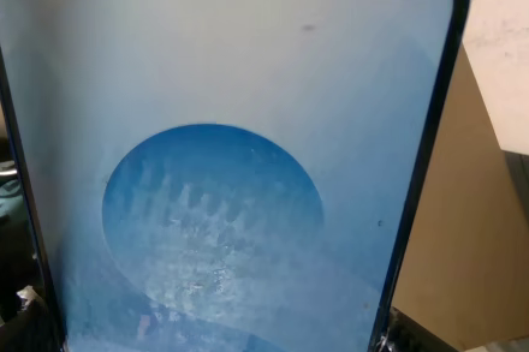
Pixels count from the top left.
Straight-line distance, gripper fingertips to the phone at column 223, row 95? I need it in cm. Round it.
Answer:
~6 centimeters
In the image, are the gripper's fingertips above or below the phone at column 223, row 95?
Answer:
below
